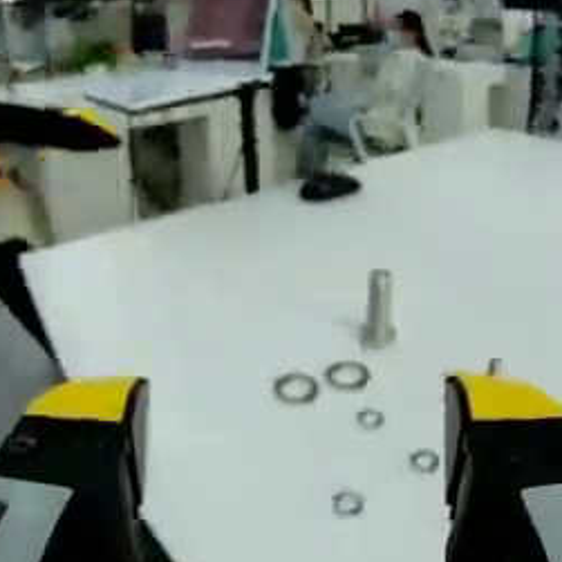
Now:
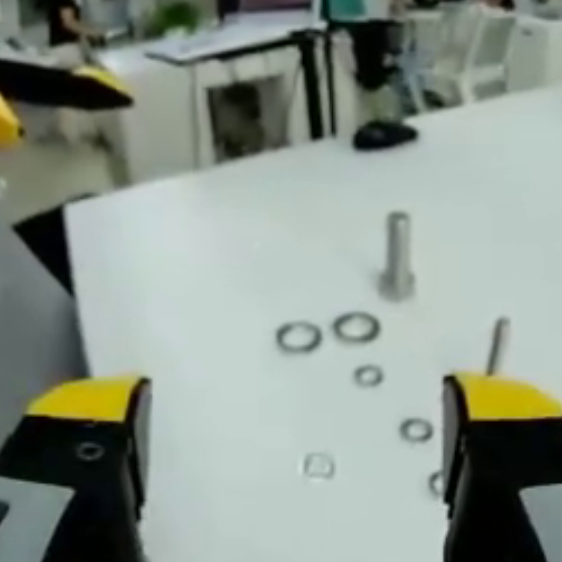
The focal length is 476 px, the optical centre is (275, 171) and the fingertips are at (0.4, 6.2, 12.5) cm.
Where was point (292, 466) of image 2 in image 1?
[307, 508]
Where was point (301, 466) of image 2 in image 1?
[318, 506]
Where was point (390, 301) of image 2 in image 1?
[373, 350]
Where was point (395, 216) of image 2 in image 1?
[376, 273]
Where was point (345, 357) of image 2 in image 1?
[342, 403]
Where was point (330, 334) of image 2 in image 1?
[324, 383]
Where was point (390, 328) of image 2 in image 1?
[378, 374]
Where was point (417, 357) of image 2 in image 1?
[408, 398]
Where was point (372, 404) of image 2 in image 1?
[375, 444]
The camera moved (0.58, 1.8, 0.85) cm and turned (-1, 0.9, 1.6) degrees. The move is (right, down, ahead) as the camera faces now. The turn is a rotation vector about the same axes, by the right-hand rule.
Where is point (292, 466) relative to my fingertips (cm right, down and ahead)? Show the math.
Same point in image 1: (307, 508)
Lens distortion: too large to triangulate
Depth by eye ~ 21.9 cm
Right of the camera ~ 0.9 cm
Down from the camera ~ 15.8 cm
From the fingertips = (right, down, depth) - fingertips = (0.9, 15.8, 21.9) - (0.4, 6.2, 12.5) = (0.5, 9.6, 9.4) cm
Would the fingertips close on that exact spot? no
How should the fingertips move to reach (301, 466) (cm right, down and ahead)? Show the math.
Same point in image 1: (318, 506)
Lens distortion: too large to triangulate
Depth by eye ~ 21.9 cm
Right of the camera ~ 1.4 cm
Down from the camera ~ 15.8 cm
From the fingertips = (right, down, depth) - fingertips = (1.4, 15.8, 21.9) - (0.4, 6.2, 12.5) = (1.0, 9.6, 9.4) cm
Would the fingertips close on that exact spot? no
